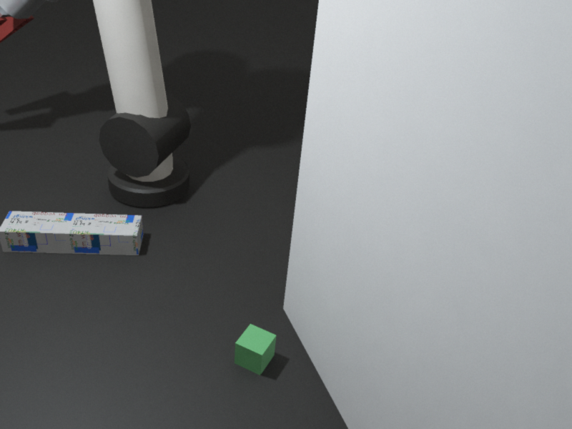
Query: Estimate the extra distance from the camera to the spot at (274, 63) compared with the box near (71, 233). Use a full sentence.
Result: Compared with the box near (71, 233), the spot at (274, 63) is farther from the lens by 27.3 in.
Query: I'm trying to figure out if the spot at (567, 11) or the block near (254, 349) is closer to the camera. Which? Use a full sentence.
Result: In the comparison between the spot at (567, 11) and the block near (254, 349), the closer to the camera is the spot at (567, 11).
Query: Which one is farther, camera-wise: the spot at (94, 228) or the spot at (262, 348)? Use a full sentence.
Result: Looking at the spot at (94, 228) and the spot at (262, 348), the one further back is the spot at (94, 228).
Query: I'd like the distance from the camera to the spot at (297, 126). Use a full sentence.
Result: The spot at (297, 126) appears at a camera distance of 48.0 in.
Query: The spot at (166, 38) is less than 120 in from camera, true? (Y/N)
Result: Y
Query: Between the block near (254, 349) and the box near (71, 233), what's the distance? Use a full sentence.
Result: In the real scene, the block near (254, 349) and the box near (71, 233) are separated by 12.8 in, point to point.
